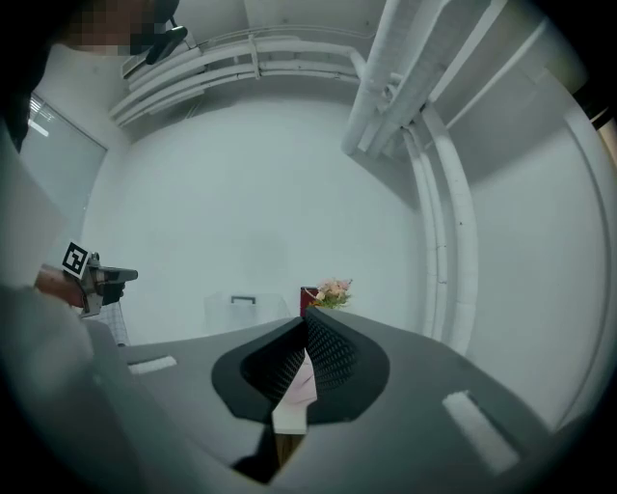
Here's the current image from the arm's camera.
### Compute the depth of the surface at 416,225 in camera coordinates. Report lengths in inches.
35.9 in.

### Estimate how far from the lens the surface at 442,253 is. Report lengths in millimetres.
506 mm.

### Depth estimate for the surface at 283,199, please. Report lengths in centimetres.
86.8 cm.

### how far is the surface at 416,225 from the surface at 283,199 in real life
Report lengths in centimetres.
94.8 cm.

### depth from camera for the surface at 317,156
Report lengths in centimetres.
91.3 cm.

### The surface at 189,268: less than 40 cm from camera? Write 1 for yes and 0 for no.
0

